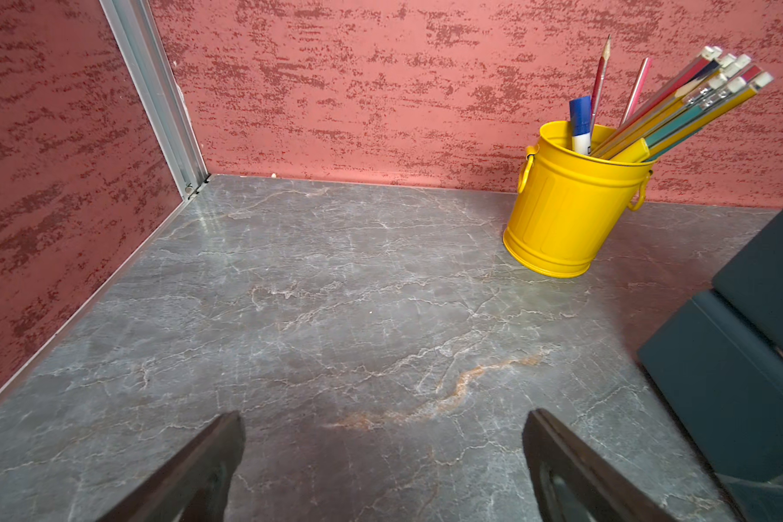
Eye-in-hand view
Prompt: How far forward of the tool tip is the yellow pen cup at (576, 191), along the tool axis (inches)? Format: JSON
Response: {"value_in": 7.2}

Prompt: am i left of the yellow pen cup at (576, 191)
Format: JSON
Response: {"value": true}

